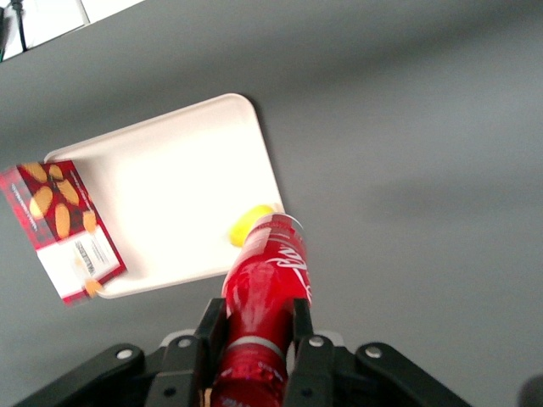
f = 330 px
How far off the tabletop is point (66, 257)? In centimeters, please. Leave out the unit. 8.8
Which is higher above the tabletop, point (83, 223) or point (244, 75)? point (83, 223)
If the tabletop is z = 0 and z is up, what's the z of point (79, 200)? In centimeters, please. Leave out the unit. 2.5
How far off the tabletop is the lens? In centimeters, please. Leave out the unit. 48.8
